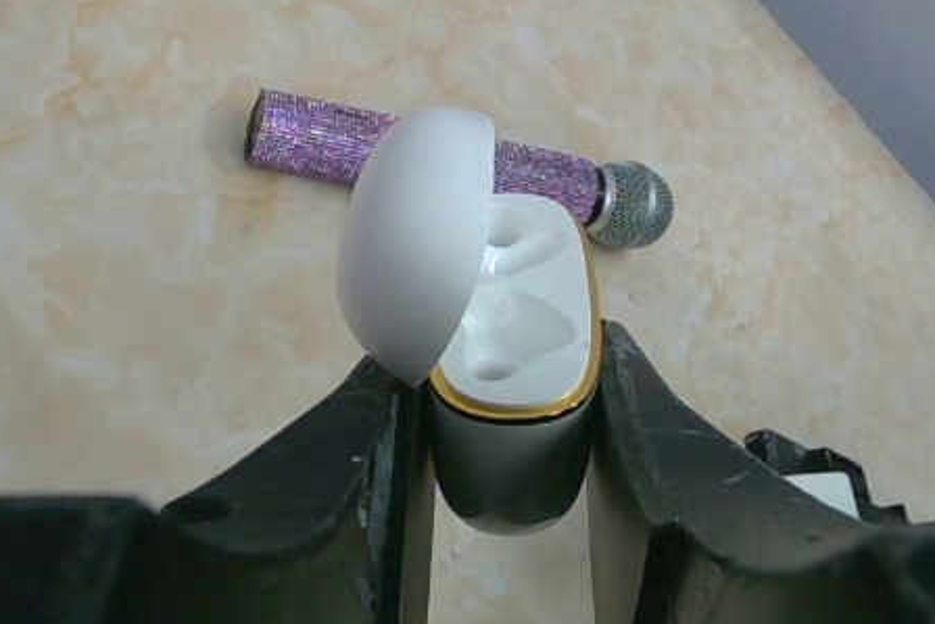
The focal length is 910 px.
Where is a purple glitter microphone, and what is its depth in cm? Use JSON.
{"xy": [314, 134], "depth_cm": 42.3}
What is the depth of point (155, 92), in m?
0.431
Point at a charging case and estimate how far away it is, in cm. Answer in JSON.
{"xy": [466, 291], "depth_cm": 10.5}
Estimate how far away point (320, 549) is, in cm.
6.1
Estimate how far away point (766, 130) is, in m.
0.693
